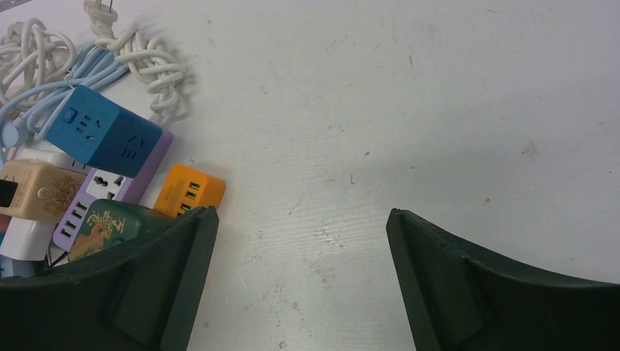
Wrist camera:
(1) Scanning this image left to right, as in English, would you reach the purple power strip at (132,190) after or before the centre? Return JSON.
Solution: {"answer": "before"}
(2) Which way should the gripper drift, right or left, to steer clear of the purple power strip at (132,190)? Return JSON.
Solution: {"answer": "right"}
